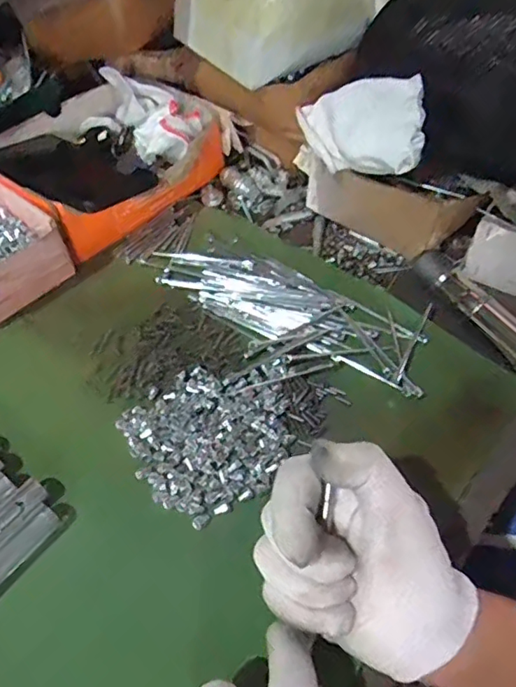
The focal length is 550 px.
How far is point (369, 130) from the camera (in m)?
0.41
